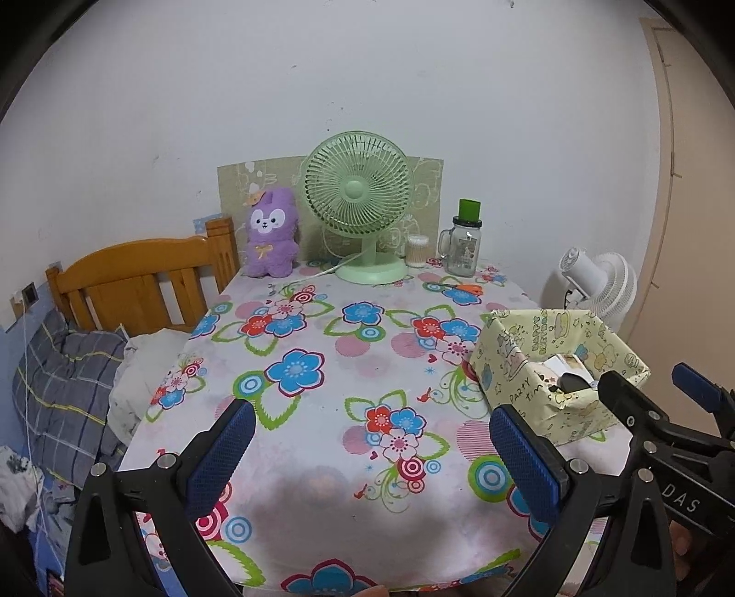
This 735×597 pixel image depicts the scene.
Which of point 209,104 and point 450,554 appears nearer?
point 450,554

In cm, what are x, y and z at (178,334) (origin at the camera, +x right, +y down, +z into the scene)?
(-44.9, 3.0, 55.0)

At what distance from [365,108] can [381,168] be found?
0.904 feet

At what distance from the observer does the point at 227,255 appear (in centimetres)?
67.3

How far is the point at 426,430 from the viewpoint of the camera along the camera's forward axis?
0.977 feet

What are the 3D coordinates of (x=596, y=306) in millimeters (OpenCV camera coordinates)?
(690, -43, 658)

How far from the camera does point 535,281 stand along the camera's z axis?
0.86 m

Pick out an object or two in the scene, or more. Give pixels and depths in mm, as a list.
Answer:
- tablecloth (321,413): 318 mm
- cotton swab jar (417,250): 693 mm
- purple plush toy (271,234): 609 mm
- green desk fan (362,206): 493 mm
- wooden bed headboard (137,280): 666 mm

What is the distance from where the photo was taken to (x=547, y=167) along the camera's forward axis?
2.139 ft

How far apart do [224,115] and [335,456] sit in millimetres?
790

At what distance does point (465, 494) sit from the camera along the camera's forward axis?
0.742 ft

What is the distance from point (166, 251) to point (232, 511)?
2.422 ft

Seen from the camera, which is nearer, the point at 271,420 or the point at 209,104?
the point at 271,420

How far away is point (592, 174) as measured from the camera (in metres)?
0.65

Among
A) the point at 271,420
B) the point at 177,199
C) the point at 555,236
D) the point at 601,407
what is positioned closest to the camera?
the point at 601,407

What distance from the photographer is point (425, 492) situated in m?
0.23

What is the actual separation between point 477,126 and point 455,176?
0.537 feet

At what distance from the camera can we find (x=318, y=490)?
0.765 feet
